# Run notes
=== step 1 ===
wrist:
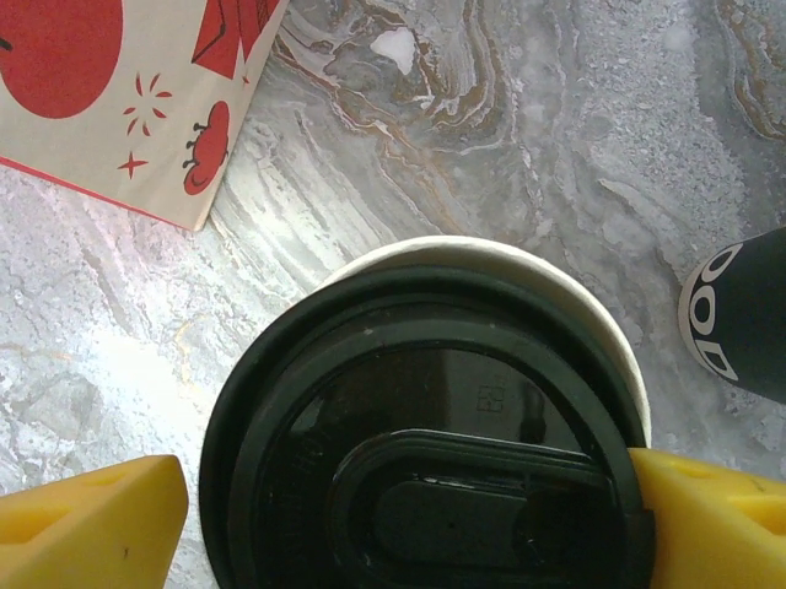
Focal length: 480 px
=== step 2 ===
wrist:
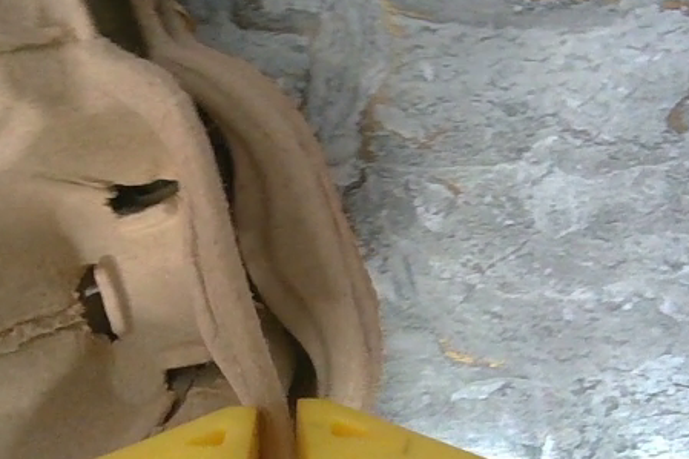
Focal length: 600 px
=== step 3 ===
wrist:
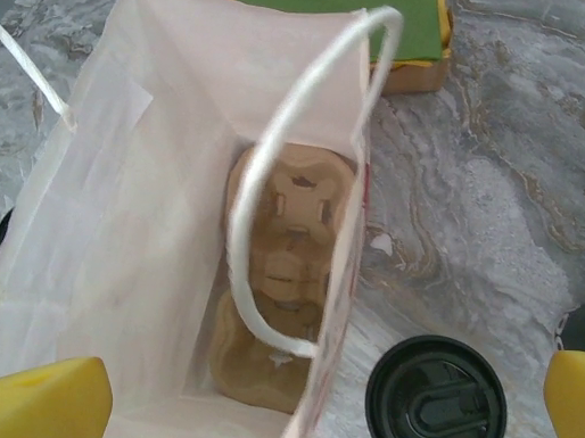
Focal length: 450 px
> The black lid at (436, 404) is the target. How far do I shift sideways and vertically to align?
right 6.8cm and down 15.1cm
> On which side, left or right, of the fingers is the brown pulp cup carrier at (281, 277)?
left
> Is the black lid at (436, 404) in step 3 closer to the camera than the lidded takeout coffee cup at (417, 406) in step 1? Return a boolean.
false
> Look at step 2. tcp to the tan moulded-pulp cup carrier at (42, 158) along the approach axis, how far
about 4.9cm
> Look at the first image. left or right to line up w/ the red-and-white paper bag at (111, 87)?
left
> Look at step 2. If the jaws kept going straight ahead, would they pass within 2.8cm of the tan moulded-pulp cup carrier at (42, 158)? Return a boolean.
false
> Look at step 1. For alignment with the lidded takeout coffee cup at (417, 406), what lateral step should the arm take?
right 0.3cm
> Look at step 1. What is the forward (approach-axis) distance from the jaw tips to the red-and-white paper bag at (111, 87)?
about 6.9cm
